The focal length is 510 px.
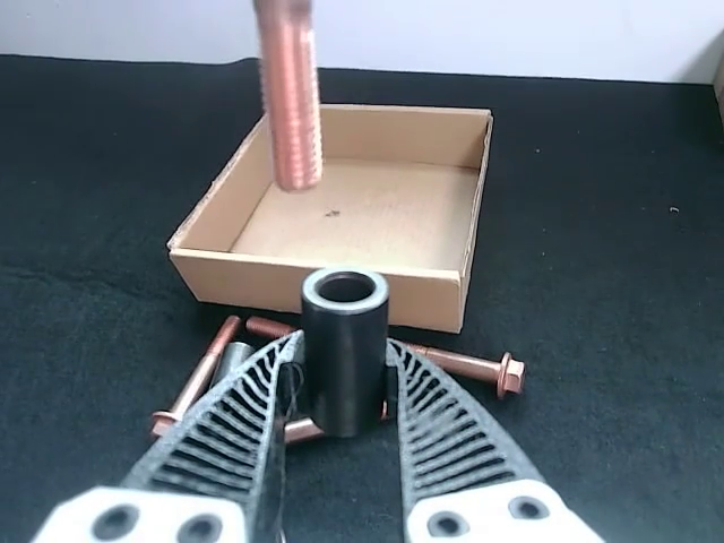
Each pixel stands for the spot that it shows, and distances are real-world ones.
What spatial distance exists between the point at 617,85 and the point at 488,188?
178 millimetres

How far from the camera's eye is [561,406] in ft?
0.778

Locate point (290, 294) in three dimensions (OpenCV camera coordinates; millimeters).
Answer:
(-36, 16, 273)

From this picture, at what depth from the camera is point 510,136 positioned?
15.85 inches

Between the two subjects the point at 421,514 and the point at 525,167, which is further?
the point at 525,167

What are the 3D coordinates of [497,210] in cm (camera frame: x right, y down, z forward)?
(9.3, -3.5, 34.1)

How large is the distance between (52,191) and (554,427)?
1.304 feet

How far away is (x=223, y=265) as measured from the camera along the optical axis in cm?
26.5

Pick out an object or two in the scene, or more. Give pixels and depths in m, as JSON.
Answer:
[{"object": "worktop", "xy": [611, 339], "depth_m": 0.259}, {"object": "black sleeve", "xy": [344, 373], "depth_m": 0.116}, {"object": "cardboard box", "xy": [272, 278], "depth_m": 0.266}]

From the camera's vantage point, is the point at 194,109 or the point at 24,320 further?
the point at 194,109

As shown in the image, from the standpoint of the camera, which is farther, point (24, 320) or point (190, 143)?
point (190, 143)

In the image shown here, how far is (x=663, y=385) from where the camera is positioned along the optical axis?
0.781ft

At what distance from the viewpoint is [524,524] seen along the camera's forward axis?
0.074 metres

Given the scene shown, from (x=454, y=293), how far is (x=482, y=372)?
0.039 meters

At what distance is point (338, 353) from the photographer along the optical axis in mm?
114

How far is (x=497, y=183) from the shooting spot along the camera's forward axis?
0.362m

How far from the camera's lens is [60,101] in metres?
0.534

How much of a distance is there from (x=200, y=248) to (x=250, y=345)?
0.065 m
